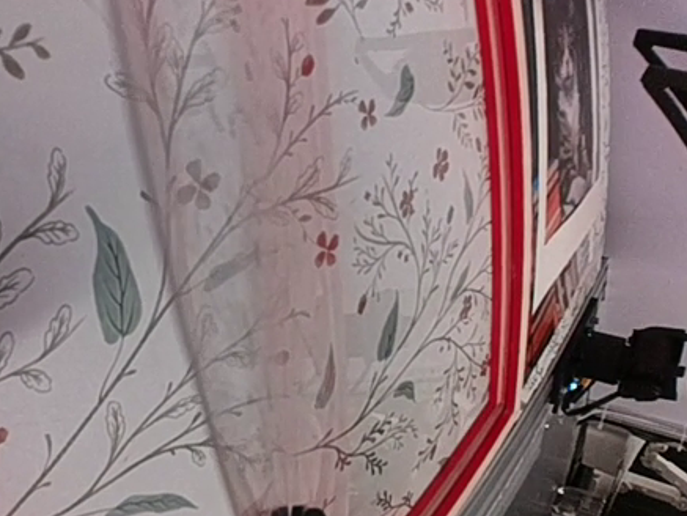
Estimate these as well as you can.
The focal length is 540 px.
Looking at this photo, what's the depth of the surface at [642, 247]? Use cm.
75
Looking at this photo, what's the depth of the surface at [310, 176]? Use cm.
18
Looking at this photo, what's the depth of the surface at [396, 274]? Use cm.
24
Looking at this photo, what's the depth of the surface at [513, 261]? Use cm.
33
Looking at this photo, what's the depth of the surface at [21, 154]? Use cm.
10
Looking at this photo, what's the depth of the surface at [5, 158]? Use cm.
10
